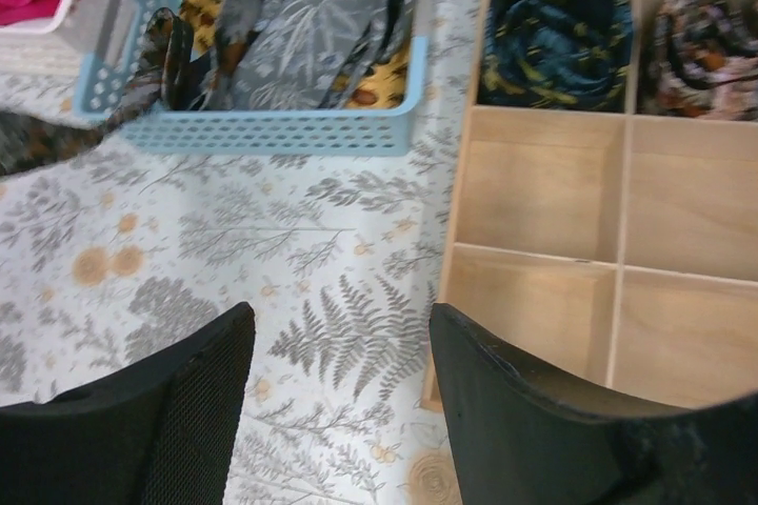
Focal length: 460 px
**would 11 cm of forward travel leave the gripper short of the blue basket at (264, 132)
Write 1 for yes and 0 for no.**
1

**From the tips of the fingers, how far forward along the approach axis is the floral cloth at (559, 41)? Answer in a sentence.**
The forward offset of the floral cloth at (559, 41) from the gripper's fingertips along the approach axis is 27.3 cm.

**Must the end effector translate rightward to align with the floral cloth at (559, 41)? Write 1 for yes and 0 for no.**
1

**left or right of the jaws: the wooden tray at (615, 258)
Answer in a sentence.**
With respect to the fingers, the wooden tray at (615, 258) is located on the right.

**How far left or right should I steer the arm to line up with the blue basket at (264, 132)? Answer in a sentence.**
Measured left/right from the fingertips, the blue basket at (264, 132) sits 6.6 cm to the left.

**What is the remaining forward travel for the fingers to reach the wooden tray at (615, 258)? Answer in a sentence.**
Only counting the approach direction, the wooden tray at (615, 258) is forward of the fingertip plane by 11.1 cm.

